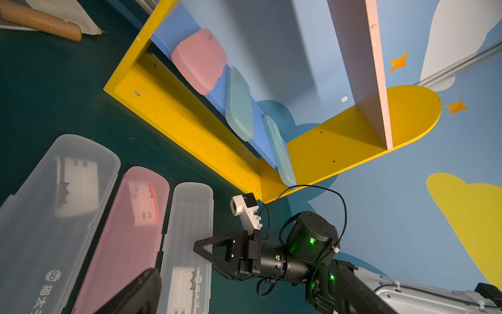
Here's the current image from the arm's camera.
<question>how far do the fingers have to go forward to get to the counter pink case at pixel (x=130, y=218)
Tell me briefly.</question>
<answer>14 cm ahead.</answer>
<question>how far do the fingers have to go forward to get to the gripped frosted case at pixel (x=190, y=214)
Tell me briefly.</question>
<answer>21 cm ahead.</answer>
<question>Is the gripped frosted case at pixel (x=190, y=214) positioned to the left or right of the gripper in this frame? Answer in a sentence.</question>
<answer>I'd say left.</answer>
<question>The gripper must shift which way to line up with the counter pink case at pixel (x=130, y=218), left or right? Answer in a sentence.</question>
<answer>I'd say left.</answer>
